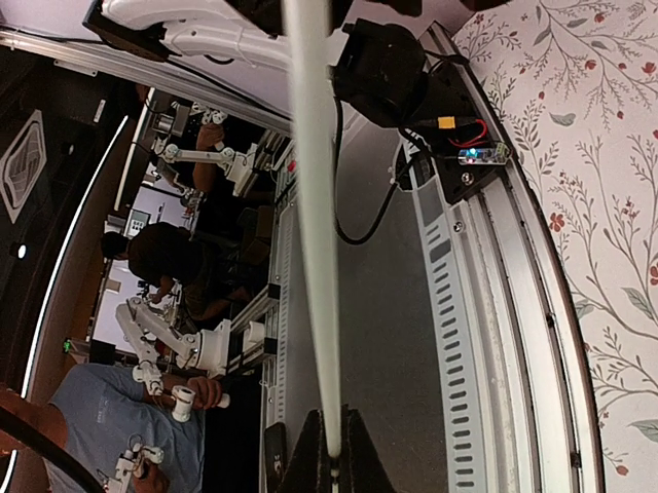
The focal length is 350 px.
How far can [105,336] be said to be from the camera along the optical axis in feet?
7.95

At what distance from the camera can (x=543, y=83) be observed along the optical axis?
0.26 m

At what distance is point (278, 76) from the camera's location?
529 millimetres

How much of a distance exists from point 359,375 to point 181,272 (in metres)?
2.11

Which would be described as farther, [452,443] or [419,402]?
[419,402]

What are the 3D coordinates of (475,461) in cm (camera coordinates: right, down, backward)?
(11.3, 17.0, -22.2)

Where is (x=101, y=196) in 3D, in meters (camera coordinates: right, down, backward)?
(-2.840, -0.594, -3.674)

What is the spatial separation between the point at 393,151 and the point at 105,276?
3.16 metres

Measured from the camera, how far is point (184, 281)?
228.1 centimetres

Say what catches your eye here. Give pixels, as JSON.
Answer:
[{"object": "thin white pole", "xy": [315, 205]}]

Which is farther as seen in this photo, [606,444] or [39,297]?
[39,297]

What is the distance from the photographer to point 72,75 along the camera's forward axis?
533mm

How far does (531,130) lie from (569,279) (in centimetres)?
13.8

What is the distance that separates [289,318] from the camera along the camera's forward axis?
0.61m

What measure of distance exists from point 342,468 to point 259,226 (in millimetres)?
2941

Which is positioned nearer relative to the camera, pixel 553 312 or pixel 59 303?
pixel 553 312

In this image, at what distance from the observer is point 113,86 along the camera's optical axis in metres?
0.59

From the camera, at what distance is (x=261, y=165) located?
3.708 feet
